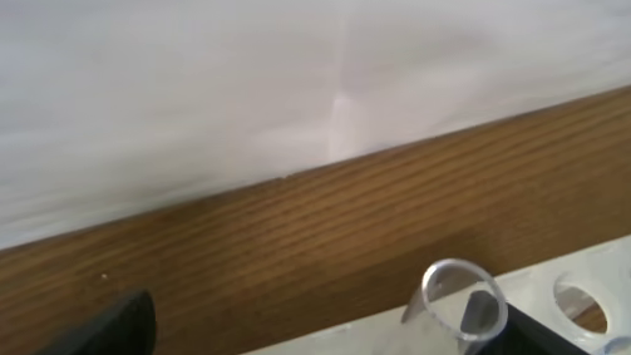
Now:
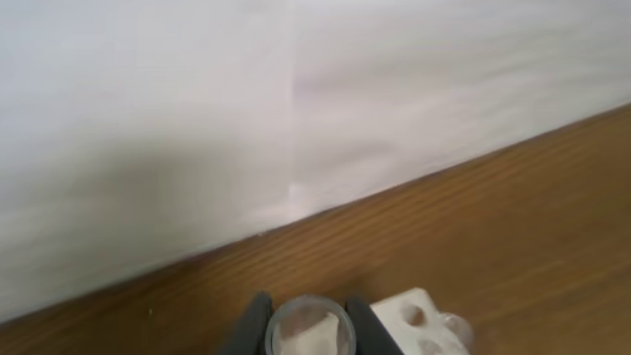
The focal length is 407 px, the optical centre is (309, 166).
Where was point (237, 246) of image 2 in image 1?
[250, 191]
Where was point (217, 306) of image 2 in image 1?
[213, 274]
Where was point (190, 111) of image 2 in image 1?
out of view
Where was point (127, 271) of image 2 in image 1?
[80, 216]
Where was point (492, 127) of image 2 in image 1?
[622, 44]
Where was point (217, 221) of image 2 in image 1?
[220, 142]
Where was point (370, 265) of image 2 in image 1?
[454, 225]
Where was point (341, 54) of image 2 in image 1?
out of view
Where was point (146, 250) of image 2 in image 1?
[107, 180]
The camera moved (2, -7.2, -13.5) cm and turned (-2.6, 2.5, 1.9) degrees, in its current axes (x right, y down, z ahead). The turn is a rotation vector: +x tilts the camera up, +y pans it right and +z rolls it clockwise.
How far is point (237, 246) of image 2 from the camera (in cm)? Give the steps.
Same point in image 1: (250, 191)
Lens distortion: small
Corrected for the turn = (250, 191) rotated by (2.6, -2.5, -1.9) degrees = (232, 175)
Parallax in y = 175 - 246 = -71 px
Pixels from centre = 175 - 166 = 9 px
Depth = (focal length * move down - pixels from centre * move ahead) / parallax = (407 * (-7.2) - 9 * (-13.5)) / (-71) = (-2930.4 - (-121.5)) / (-71) = -2808.9 / (-71) = 39.6 cm
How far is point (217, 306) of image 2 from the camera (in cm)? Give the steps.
Same point in image 1: (213, 274)
Lens distortion: small
Corrected for the turn = (213, 274) rotated by (2.6, -2.5, -1.9) degrees = (199, 259)
Parallax in y = 259 - 306 = -47 px
Pixels from centre = 259 - 166 = 93 px
Depth = (focal length * move down - pixels from centre * move ahead) / parallax = (407 * (-7.2) - 93 * (-13.5)) / (-47) = (-2930.4 - (-1255.5)) / (-47) = -1674.9 / (-47) = 35.6 cm
